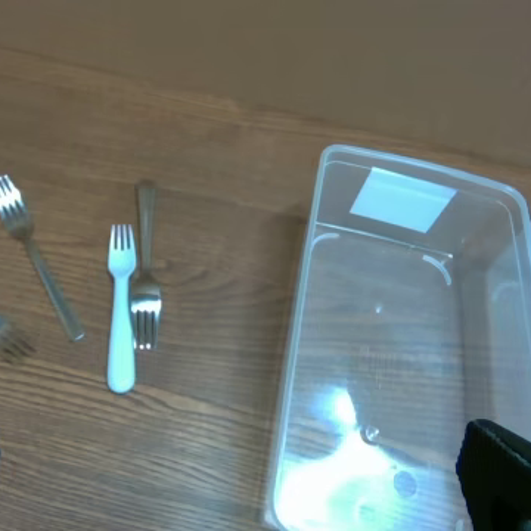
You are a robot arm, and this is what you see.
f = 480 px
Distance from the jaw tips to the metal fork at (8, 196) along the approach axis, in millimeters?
It's 369 mm.
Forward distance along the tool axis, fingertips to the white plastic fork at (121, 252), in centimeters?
The white plastic fork at (121, 252) is 33.7 cm ahead.
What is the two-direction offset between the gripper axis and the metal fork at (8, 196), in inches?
To line the gripper up with the metal fork at (8, 196) in its own frame, it should move 8.4 in to the left and 2.7 in down.
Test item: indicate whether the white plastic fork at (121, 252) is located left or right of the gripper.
Left, I think.
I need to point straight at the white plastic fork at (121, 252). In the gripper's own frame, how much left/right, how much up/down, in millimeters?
The in-plane displacement from the gripper axis to the white plastic fork at (121, 252) amounts to 102 mm to the left and 113 mm down.
